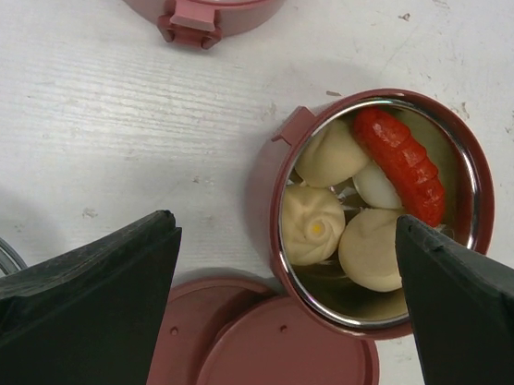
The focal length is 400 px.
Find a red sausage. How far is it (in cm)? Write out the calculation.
Position in the image: (398, 165)
Edge pixels: (386, 176), (425, 148)
Size in the image = √((425 - 386)² + (176 - 148)²) = 48 px
True size ≈ 2.9 cm
Distance from the camera = focal length · true size / size in the image = 400 · 2.9 / 48 = 24.2 cm
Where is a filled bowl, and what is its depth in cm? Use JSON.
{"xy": [474, 179], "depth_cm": 25.1}
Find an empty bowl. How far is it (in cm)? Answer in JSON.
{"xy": [232, 11], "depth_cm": 22.9}
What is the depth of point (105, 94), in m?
0.262
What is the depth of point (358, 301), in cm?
26.7
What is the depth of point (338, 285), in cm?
28.8
